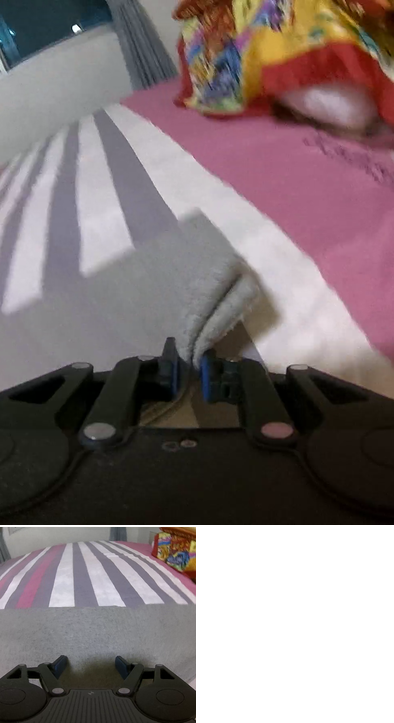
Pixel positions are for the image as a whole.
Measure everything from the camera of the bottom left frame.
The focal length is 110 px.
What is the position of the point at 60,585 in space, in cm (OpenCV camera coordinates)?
(-10.1, -10.9, 28.1)

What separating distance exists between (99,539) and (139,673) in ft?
6.395

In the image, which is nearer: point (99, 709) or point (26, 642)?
point (99, 709)

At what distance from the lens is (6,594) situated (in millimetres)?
276

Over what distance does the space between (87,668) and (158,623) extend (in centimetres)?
15.6

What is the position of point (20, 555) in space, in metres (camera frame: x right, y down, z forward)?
(-1.194, -1.141, 1.173)

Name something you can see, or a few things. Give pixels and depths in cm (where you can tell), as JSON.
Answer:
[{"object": "multicoloured quilt", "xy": [182, 552]}, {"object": "grey fleece pants", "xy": [91, 635], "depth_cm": 17.1}, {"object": "striped bedsheet", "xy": [64, 579], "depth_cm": 30.2}]

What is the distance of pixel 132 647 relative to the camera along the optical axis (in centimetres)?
16.0

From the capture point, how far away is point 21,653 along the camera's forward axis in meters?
0.144

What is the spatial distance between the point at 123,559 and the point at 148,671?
1.609 ft

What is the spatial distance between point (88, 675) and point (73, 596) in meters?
0.180

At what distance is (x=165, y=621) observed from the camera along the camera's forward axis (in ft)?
0.655

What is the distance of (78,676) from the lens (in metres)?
0.131

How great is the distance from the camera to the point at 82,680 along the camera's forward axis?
12.8 cm

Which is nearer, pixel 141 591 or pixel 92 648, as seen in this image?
pixel 92 648

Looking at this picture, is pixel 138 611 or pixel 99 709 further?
pixel 138 611

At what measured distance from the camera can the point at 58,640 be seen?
16.2 cm

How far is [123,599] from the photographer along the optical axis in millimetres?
242
